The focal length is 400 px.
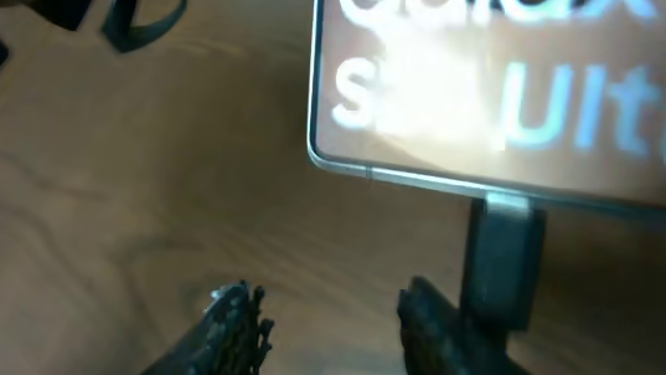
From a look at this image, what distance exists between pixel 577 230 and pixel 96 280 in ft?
1.18

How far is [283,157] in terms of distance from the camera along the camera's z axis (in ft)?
1.02

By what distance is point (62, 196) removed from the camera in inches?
16.51

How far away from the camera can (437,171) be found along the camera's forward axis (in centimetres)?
6.7

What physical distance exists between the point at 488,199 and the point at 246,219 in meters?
0.25

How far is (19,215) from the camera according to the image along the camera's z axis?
0.44 metres

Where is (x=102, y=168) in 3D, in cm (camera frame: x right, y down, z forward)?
(-24.0, -2.0, 41.0)

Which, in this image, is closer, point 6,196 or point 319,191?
point 319,191

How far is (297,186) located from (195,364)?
0.23 metres

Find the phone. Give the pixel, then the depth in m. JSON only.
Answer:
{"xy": [512, 63], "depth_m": 0.059}

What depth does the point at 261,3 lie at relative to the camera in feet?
1.36

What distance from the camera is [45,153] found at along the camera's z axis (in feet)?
1.56

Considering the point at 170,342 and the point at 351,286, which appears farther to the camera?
the point at 170,342

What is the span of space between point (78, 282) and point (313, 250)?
0.23 metres

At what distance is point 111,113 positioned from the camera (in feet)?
1.47

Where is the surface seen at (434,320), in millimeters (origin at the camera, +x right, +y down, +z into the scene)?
(18, 24, 74)

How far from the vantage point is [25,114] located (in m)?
0.55

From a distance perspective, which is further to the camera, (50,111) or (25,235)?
(50,111)
